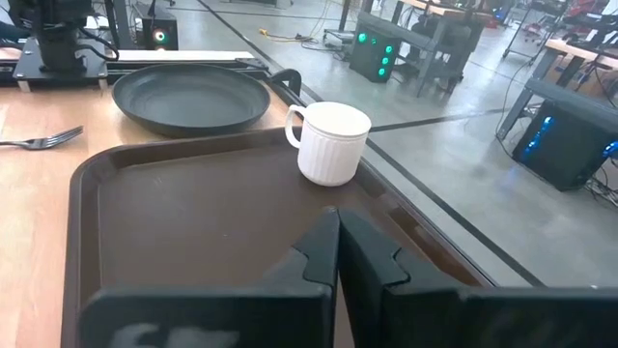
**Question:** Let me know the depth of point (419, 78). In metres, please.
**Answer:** ~3.40m.

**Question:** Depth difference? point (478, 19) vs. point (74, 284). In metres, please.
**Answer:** ~2.95m.

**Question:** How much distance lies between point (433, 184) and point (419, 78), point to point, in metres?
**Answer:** ~1.81m.

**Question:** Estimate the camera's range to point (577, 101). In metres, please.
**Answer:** ~2.19m.

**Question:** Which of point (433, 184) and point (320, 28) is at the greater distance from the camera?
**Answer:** Point (320, 28).

